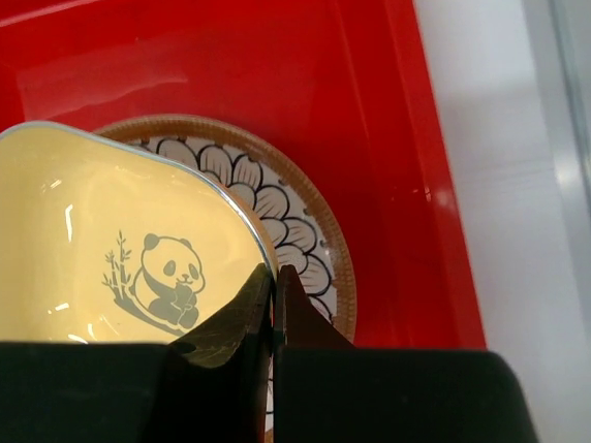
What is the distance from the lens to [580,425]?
0.854 ft

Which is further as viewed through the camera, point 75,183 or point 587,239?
point 587,239

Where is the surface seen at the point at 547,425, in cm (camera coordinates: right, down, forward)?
(16.3, 13.3, 26.1)

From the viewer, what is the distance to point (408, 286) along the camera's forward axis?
0.247 metres

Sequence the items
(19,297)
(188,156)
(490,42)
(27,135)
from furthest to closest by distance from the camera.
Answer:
(490,42)
(188,156)
(19,297)
(27,135)

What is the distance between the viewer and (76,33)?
0.252 m

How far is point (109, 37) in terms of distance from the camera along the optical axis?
0.252m

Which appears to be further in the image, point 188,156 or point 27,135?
point 188,156

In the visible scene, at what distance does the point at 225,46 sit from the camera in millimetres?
251

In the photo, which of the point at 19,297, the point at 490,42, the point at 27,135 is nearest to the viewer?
the point at 27,135

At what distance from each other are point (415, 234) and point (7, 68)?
27.0cm

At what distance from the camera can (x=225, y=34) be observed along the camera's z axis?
0.823 feet

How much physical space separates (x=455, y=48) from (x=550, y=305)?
174mm

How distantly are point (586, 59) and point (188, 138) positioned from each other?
0.823ft

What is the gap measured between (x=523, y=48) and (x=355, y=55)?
0.347 feet

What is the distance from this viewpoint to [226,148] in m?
0.225

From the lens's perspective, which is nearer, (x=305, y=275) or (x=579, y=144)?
(x=305, y=275)

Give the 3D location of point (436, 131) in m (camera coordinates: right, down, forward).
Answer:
(0.062, -0.040, 0.178)

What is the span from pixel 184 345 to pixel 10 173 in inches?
5.45

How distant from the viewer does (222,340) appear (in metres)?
0.079

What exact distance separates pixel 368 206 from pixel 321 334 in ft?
0.583

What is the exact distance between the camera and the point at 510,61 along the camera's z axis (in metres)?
0.251

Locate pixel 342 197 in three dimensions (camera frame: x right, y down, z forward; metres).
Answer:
(0.029, -0.015, 0.253)
